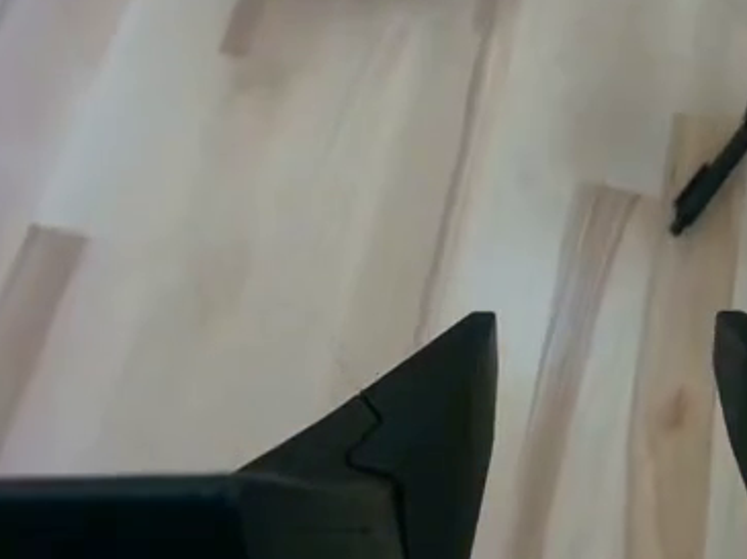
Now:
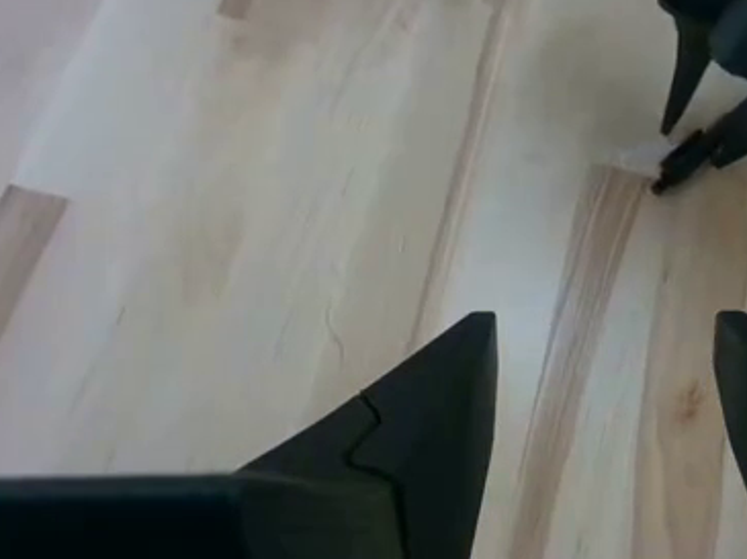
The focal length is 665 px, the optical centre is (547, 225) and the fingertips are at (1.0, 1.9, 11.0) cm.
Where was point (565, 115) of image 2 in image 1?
[554, 139]
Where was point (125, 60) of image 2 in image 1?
[135, 100]
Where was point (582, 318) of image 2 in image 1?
[573, 332]
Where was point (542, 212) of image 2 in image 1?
[534, 231]
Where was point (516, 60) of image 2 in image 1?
[505, 88]
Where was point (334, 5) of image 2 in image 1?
[329, 37]
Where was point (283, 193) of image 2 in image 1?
[287, 222]
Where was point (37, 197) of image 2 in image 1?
[58, 235]
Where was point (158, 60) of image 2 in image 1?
[166, 99]
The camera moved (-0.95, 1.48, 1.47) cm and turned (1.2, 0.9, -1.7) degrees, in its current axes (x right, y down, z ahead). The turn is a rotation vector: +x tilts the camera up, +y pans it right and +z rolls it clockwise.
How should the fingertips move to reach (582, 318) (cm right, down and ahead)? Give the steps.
Same point in image 1: (573, 332)
Lens distortion: small
Without the rotation = (573, 332) rotated by (-1.2, -0.9, 1.7) degrees = (559, 347)
Parallax in y = 347 - 318 = 29 px
Pixels from centre = 347 - 225 = 122 px
Depth = (focal length * move down - pixels from centre * move ahead) / parallax = (665 * 1.48 - 122 * 1.47) / 29 = (984.2 - 179.34) / 29 = 804.86 / 29 = 27.8 cm
Right of the camera = (x - centre x) * depth / focal length = (582 - 547) * 27.8 / 665 = 1.5 cm
Down from the camera = (y - centre y) * depth / focal length = (318 - 225) * 27.8 / 665 = 3.9 cm
Offset = (right, down, depth) - fingertips = (1.5, 3.9, 27.8) - (1.0, 1.9, 11.0) = (0.5, 2.0, 16.8) cm
Between the fingers? no
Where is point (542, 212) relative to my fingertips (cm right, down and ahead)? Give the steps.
Same point in image 1: (534, 231)
Lens distortion: small
Without the rotation = (534, 231) rotated by (-1.2, -0.9, 1.7) degrees = (523, 244)
Parallax in y = 244 - 212 = 32 px
Pixels from centre = 244 - 225 = 19 px
Depth = (focal length * move down - pixels from centre * move ahead) / parallax = (665 * 1.48 - 19 * 1.47) / 32 = (984.2 - 27.93) / 32 = 956.27 / 32 = 29.9 cm
Right of the camera = (x - centre x) * depth / focal length = (542 - 547) * 29.9 / 665 = -0.2 cm
Down from the camera = (y - centre y) * depth / focal length = (212 - 225) * 29.9 / 665 = -0.6 cm
Offset = (right, down, depth) - fingertips = (-0.2, -0.6, 29.9) - (1.0, 1.9, 11.0) = (-1.2, -2.5, 18.9) cm
Between the fingers? no
